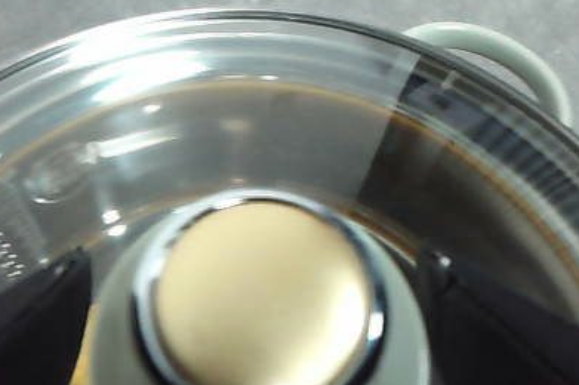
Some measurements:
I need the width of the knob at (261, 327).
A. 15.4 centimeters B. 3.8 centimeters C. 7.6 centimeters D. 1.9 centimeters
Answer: B
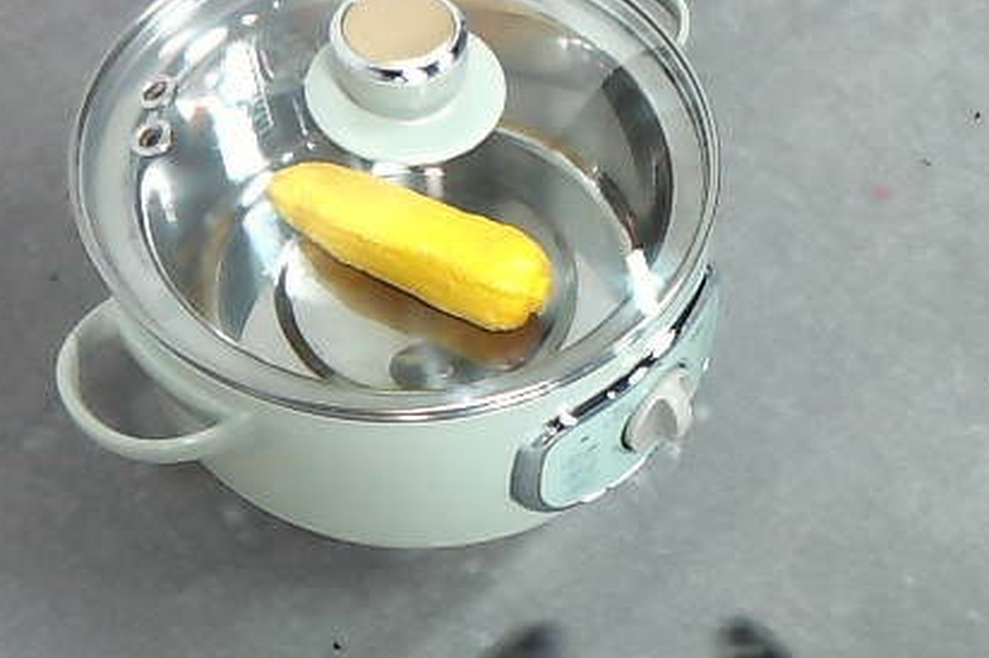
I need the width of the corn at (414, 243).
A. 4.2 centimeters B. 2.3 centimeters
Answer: A
